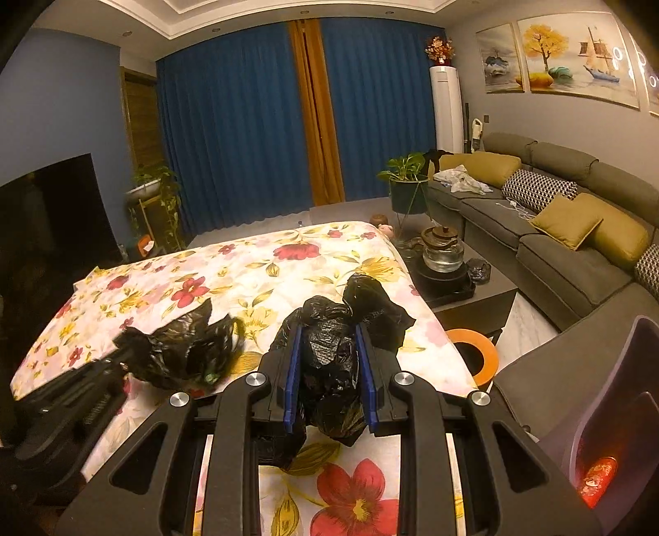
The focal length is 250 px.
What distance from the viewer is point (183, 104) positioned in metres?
2.15

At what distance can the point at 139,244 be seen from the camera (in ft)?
4.68

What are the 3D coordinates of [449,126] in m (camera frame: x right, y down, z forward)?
(1.405, -1.665, 2.372)

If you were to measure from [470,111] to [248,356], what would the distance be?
343.6 cm

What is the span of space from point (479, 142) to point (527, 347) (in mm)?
2485

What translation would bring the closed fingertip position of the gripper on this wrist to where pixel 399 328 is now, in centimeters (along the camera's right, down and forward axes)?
(3.6, -0.6, -0.2)

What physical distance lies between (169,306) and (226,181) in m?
2.77

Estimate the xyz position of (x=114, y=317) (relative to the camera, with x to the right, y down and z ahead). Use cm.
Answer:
(-36.4, 8.1, 31.6)

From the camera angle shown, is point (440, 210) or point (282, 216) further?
point (282, 216)

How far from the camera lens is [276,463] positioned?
9.9cm

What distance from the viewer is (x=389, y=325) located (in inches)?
4.88

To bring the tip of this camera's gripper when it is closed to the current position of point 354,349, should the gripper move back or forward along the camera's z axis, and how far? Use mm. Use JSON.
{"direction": "back", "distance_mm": 26}

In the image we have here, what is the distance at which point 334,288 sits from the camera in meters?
0.32

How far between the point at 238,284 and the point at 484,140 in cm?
290.7

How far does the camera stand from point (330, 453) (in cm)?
14.4

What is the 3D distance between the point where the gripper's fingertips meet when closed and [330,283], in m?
0.20

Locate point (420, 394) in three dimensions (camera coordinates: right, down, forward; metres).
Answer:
(0.028, 0.038, 0.067)

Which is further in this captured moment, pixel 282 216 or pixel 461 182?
pixel 282 216

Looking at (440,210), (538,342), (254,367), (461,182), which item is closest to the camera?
(254,367)

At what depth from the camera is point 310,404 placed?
10.4 cm

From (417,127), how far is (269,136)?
1.76m

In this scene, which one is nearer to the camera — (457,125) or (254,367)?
(254,367)

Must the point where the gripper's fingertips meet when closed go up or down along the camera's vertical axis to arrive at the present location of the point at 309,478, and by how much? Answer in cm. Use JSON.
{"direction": "down", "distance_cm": 10.3}

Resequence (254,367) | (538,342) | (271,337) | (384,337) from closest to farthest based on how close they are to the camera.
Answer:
(384,337) < (254,367) < (271,337) < (538,342)

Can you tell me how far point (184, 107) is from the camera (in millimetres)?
2172

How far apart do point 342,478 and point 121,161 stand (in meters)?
2.50

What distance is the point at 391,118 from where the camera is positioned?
253.9 centimetres
